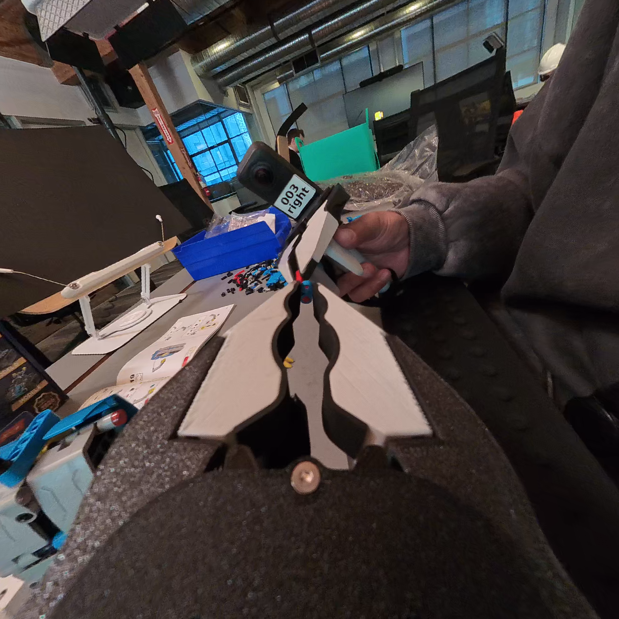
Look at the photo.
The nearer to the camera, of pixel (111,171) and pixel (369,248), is pixel (369,248).
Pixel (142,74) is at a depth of 357 cm.
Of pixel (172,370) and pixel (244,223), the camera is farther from pixel (244,223).
